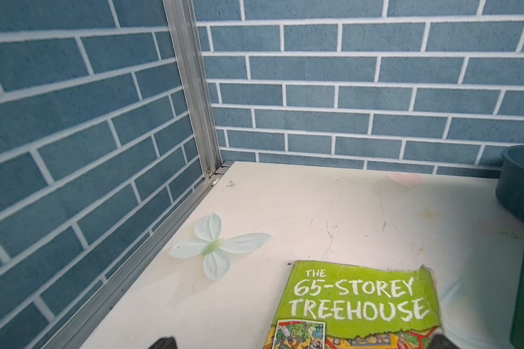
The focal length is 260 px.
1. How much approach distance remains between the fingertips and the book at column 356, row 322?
7.8 cm.
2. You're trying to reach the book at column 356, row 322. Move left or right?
Right.
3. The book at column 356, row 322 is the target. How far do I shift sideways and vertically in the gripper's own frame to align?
Right by 4.4 cm; down by 9.0 cm.
